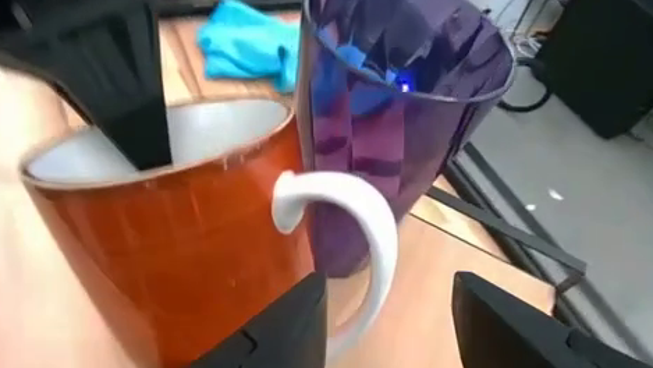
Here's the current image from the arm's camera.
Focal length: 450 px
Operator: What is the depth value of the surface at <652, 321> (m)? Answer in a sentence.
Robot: Looking through the camera, the surface at <652, 321> is about 1.572m away.
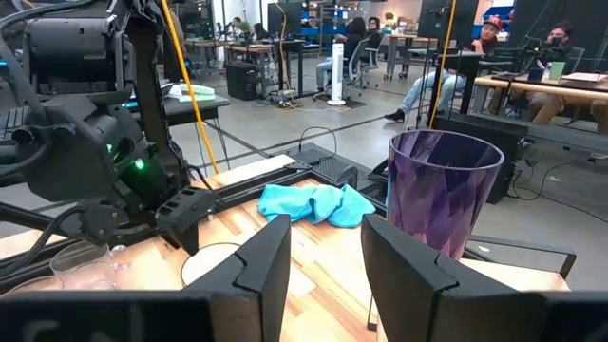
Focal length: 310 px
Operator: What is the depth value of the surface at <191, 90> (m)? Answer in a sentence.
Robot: Looking through the camera, the surface at <191, 90> is about 0.943m away.
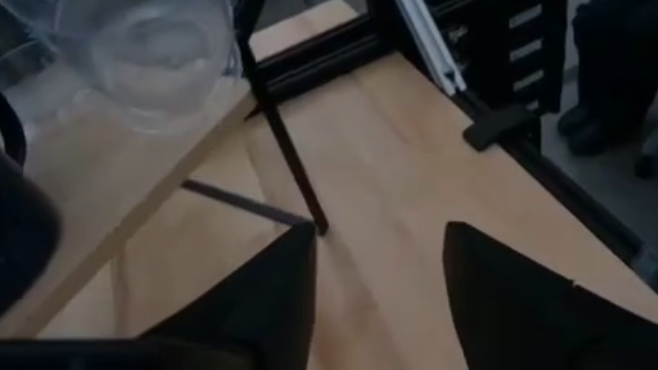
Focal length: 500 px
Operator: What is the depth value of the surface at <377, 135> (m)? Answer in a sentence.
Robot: Looking through the camera, the surface at <377, 135> is about 0.455m away.
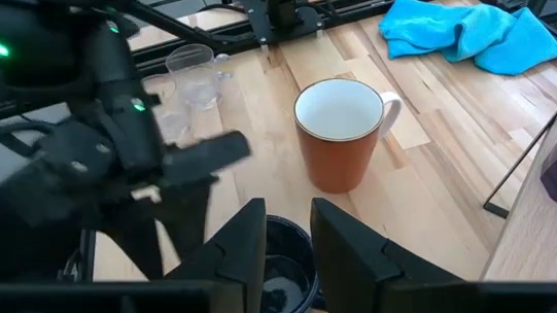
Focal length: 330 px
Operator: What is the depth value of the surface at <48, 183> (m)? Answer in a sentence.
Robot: Looking through the camera, the surface at <48, 183> is about 0.174m away.
